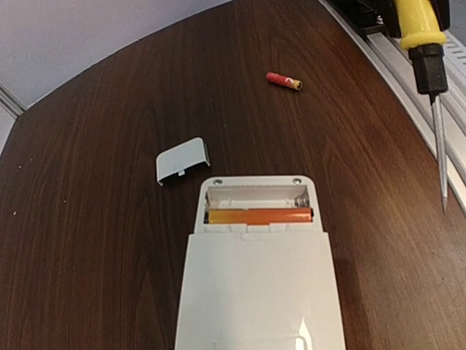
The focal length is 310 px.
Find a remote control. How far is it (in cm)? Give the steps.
Position in the image: (259, 314)
Opposite edges: (180, 299), (338, 299)
Apparent span = 338 - 180 = 158 px
Real span ≈ 5.3 cm
Distance from the camera = focal length × real span / apparent span = 310 × 5.3 / 158 = 10.4 cm
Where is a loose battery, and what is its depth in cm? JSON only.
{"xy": [283, 81], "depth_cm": 31.0}
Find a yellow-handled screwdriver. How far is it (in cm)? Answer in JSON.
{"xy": [418, 27], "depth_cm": 8.7}
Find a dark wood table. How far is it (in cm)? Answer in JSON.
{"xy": [77, 259], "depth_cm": 28.9}
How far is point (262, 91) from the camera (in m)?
0.32
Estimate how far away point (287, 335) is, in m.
0.09
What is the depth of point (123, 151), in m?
0.34
